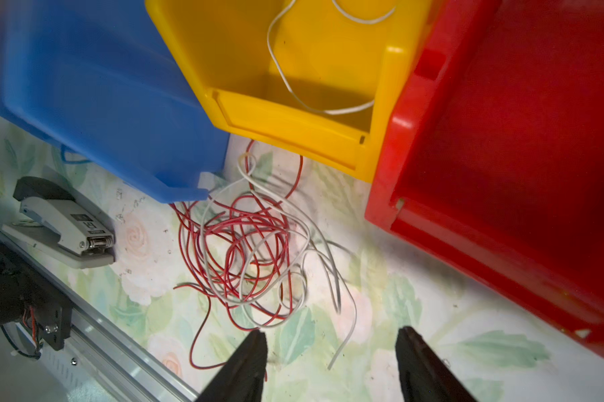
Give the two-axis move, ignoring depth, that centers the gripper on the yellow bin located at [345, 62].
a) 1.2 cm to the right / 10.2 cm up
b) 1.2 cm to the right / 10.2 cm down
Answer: a
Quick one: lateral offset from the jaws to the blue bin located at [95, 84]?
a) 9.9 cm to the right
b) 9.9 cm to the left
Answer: b
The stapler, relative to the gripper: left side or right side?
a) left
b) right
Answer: a
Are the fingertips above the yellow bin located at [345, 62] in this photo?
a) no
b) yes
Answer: a
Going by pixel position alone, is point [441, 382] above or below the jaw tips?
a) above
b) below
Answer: b
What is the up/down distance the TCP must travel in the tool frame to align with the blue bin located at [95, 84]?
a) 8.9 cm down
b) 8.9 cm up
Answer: b
